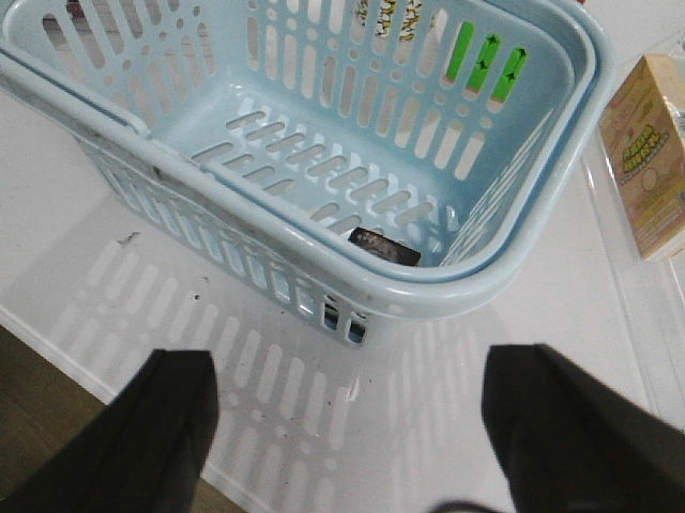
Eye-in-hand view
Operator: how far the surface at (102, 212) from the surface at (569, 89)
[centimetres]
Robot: 35.0
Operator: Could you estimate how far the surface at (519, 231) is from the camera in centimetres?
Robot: 22.9
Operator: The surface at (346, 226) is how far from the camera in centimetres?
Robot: 43.0
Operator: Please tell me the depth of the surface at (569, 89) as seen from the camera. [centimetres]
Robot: 29.2
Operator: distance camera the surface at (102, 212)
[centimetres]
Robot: 42.7
